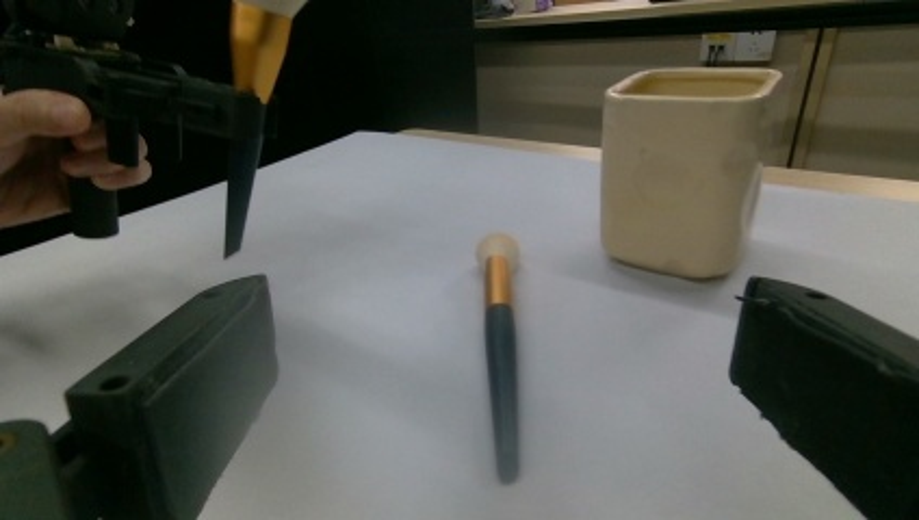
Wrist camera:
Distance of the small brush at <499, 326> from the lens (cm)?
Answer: about 24.5 centimeters
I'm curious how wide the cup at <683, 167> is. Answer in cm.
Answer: about 8.4 centimeters
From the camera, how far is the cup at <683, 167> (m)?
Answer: about 0.250 meters
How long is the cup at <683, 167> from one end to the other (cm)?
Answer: about 13.2 centimeters
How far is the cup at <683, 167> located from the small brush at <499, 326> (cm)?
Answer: about 12.9 centimeters
